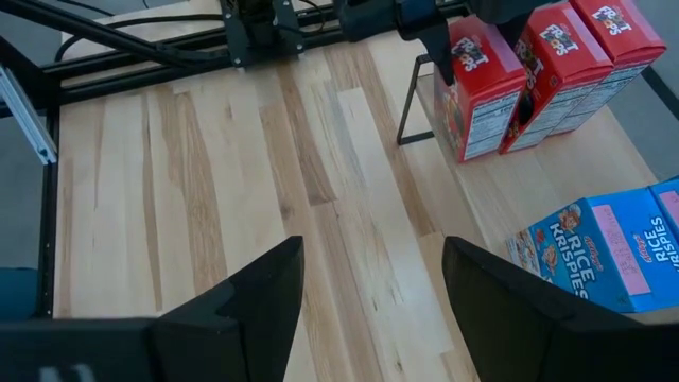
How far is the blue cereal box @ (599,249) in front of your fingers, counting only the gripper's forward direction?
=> 9.0 centimeters.
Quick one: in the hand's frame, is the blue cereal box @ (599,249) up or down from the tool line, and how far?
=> Down by 5.2 centimeters.
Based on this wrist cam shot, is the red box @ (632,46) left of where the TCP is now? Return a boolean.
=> False
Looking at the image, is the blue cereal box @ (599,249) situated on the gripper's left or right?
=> Right.
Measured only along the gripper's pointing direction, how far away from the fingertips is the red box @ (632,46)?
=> 18.9 centimeters.
